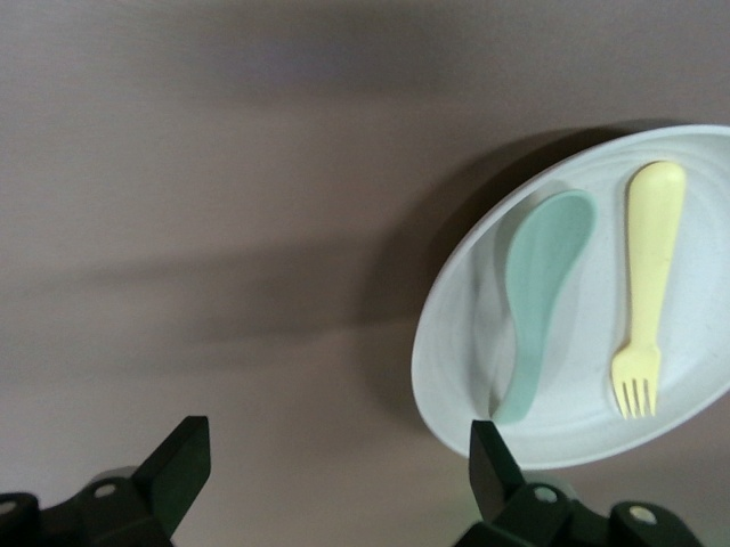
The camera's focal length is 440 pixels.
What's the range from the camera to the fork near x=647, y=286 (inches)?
The camera is 8.6 inches from the fork near x=647, y=286.
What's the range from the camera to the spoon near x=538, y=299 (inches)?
The camera is 8.3 inches from the spoon near x=538, y=299.
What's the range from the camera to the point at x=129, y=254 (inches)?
The camera is 7.0 inches from the point at x=129, y=254.
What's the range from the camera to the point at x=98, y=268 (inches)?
The camera is 7.1 inches from the point at x=98, y=268.
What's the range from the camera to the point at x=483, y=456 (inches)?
The camera is 5.2 inches from the point at x=483, y=456.
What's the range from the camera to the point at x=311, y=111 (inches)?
The camera is 6.4 inches from the point at x=311, y=111.
